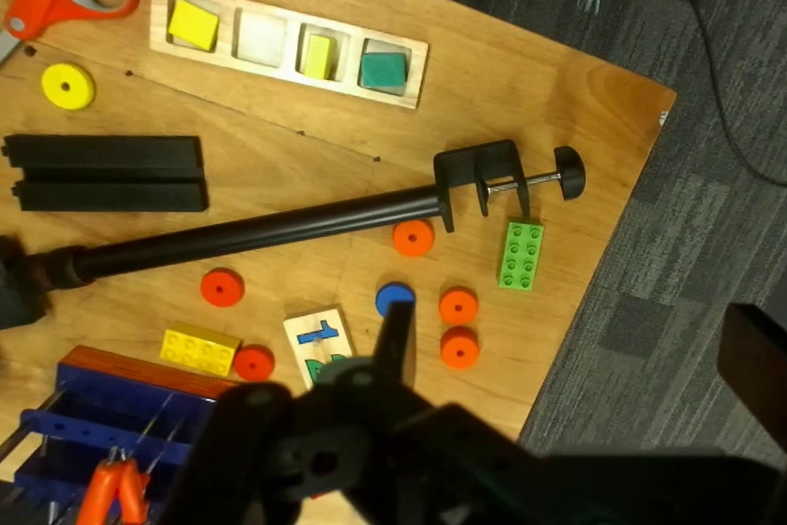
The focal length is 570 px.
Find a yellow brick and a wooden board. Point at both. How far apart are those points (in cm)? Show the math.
Yellow brick: pixel (195, 21), depth ≈ 45.1 cm
Wooden board: pixel (357, 41), depth ≈ 46.4 cm
Gap in the image plane ≈ 12.6 cm
Depth gap = 46.4 - 45.1 = 1.3 cm
Straight-line distance = √(gap in the image plane² + depth gap²) = √(12.6² + 1.3²) = 12.7 cm
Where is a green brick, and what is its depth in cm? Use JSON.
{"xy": [525, 234], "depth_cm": 51.5}
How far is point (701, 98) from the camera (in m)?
1.37
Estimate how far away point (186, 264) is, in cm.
53.0
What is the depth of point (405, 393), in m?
0.11
